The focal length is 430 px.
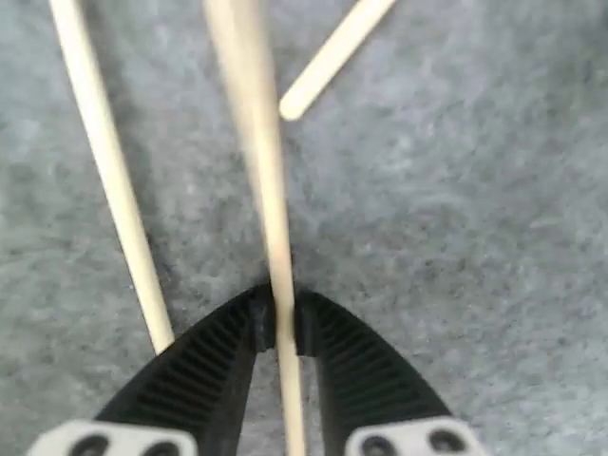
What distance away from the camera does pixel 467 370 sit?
0.502 feet

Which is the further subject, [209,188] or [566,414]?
[566,414]

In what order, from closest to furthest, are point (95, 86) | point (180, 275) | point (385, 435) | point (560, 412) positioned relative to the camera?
1. point (385, 435)
2. point (95, 86)
3. point (180, 275)
4. point (560, 412)

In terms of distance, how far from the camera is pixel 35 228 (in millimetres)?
122

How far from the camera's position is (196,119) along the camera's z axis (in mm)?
115

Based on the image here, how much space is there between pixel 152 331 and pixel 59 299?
1.15 inches

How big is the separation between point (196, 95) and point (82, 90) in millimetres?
27

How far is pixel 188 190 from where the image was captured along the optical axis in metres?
0.123

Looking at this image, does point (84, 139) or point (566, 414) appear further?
point (566, 414)

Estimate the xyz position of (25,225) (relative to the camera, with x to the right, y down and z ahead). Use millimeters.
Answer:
(-77, 0, 121)

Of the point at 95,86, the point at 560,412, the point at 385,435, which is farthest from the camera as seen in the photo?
the point at 560,412

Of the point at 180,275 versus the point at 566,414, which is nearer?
the point at 180,275

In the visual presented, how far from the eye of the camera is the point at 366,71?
0.110 meters

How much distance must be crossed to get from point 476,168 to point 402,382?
6.5 centimetres

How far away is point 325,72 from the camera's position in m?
0.109

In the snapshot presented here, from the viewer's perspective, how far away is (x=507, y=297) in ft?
0.468

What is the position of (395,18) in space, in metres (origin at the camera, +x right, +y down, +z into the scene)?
(0.023, -0.050, 0.104)

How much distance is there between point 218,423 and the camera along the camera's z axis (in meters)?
0.087

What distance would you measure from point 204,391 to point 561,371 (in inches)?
5.43

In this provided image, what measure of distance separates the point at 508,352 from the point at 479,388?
17mm

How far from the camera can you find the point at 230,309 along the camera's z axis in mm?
116

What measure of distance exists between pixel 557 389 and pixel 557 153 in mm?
96

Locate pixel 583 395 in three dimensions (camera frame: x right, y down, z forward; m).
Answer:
(0.110, 0.066, 0.167)
